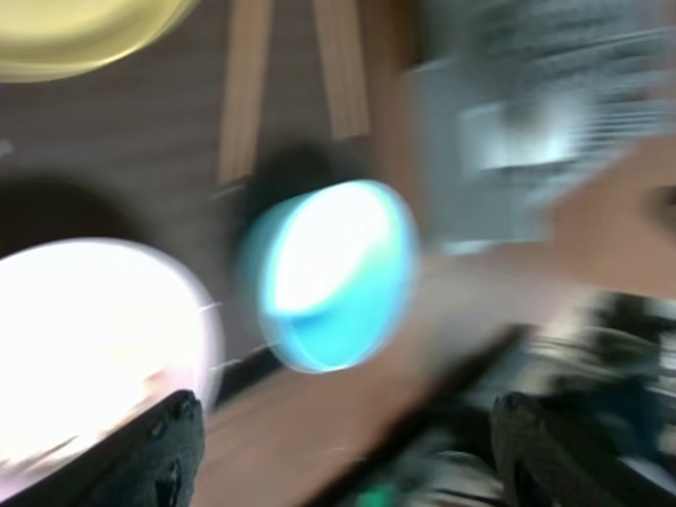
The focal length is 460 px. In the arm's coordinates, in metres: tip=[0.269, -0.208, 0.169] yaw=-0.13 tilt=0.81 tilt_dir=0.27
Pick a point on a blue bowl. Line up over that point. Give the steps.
Blue bowl: pixel (330, 254)
Where the gripper would land: (95, 279)
Gap right in the picture ≈ 0.148 m
Gap up in the picture ≈ -0.005 m, ignoring height (the point only appears above the landing spot because of the viewpoint)
Picture right, in the arm's axes = (cos(yaw), sin(yaw)) = (cos(-0.13), sin(-0.13)) = (0.992, -0.130)
Picture up, in the arm's axes = (-sin(yaw), cos(yaw)) = (0.130, 0.992)
Move = gap right × picture right + gap up × picture up = 0.148 × (0.992, -0.130) + (-0.005) × (0.130, 0.992) = (0.146, -0.024) m
Target = tip + move = (0.269, -0.208) + (0.146, -0.024) = (0.415, -0.232) m
Distance to move = √(0.146² + (-0.024)²) = 0.148 m
Lined up before the move (within 0.02 m)? 0.148 ≥ 0.02, so no
